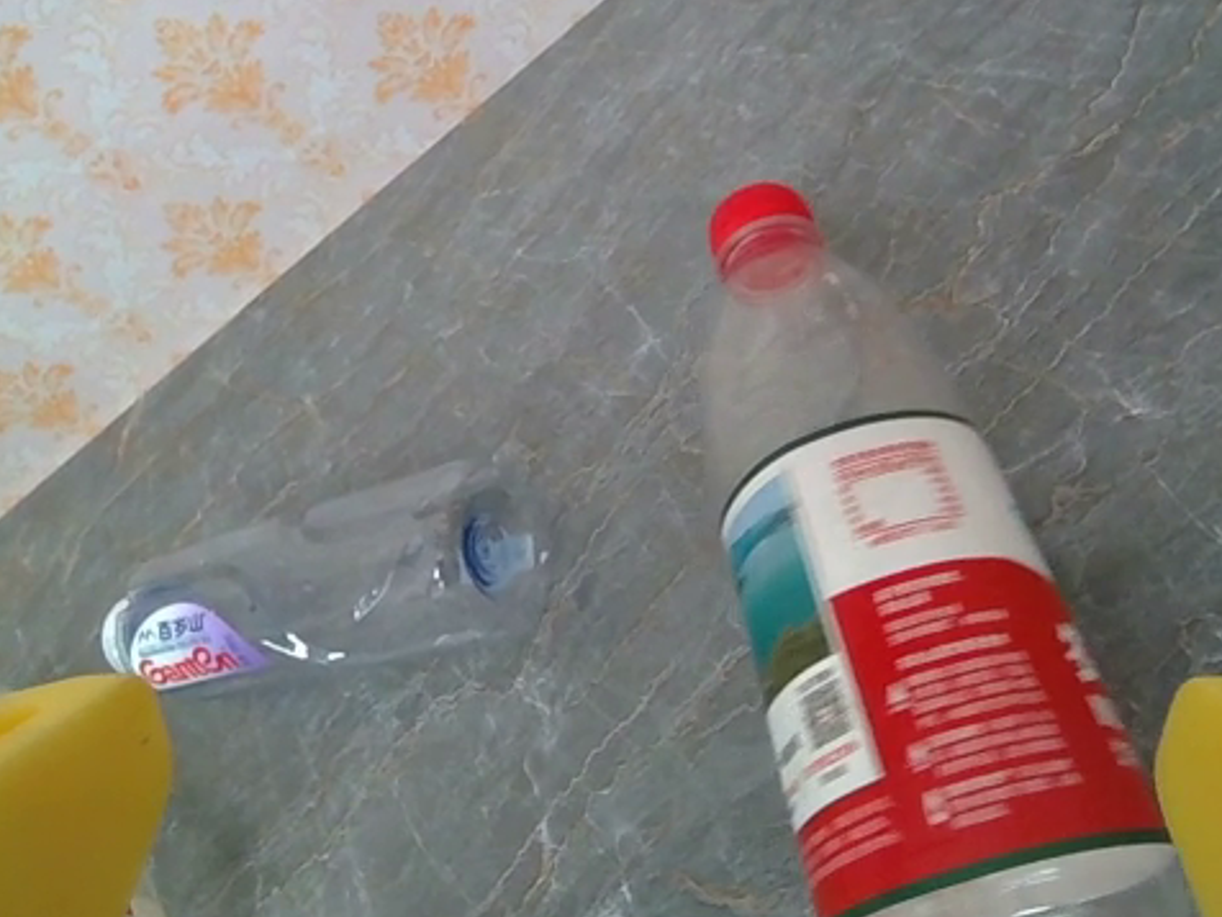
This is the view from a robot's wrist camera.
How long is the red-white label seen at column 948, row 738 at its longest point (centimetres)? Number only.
8.6
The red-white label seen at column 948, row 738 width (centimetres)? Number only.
6.1
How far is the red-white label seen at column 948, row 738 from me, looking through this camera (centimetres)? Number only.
17.4
